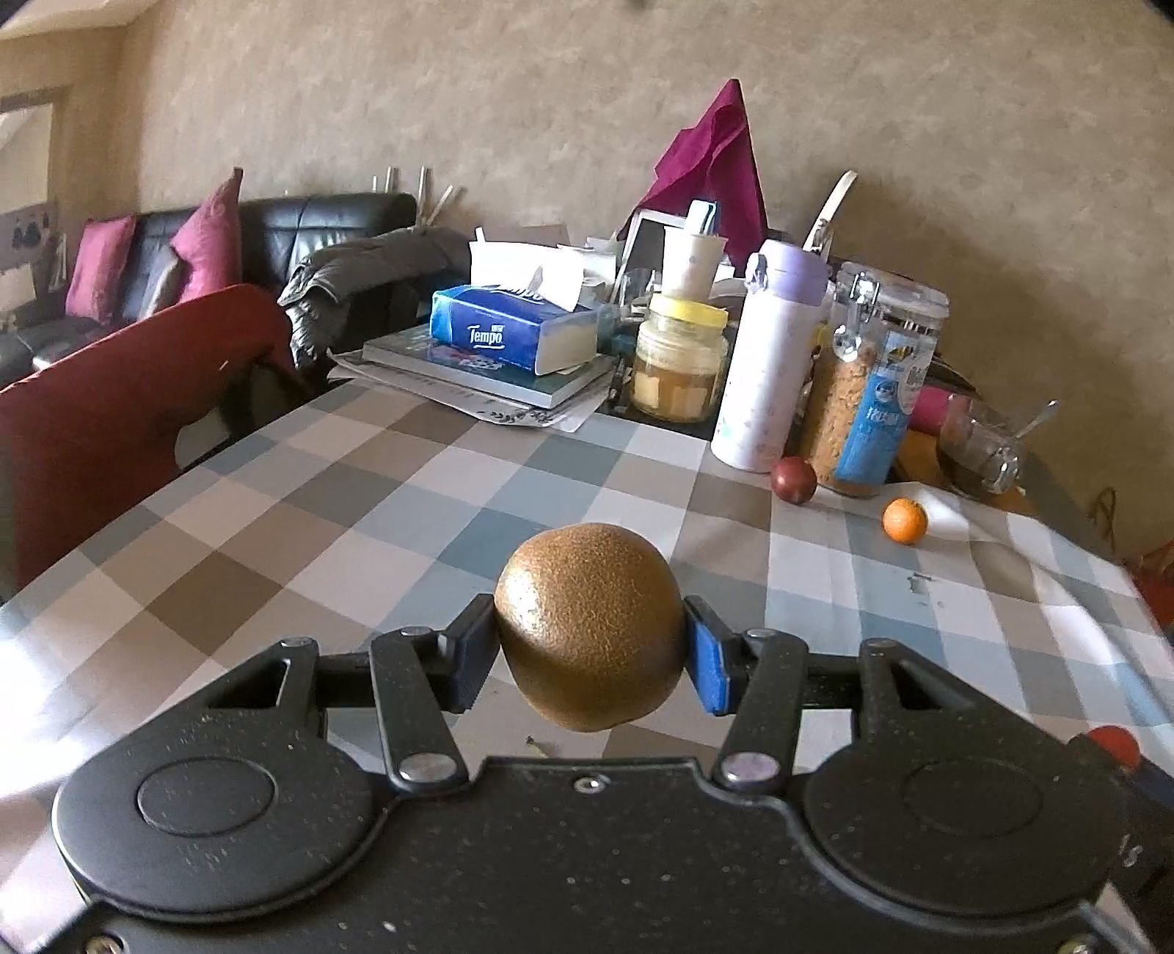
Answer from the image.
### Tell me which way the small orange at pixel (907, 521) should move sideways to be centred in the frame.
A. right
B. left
B

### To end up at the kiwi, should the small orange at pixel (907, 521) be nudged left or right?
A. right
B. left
B

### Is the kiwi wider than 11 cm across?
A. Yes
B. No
B

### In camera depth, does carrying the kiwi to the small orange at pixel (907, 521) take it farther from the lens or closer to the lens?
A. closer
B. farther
B

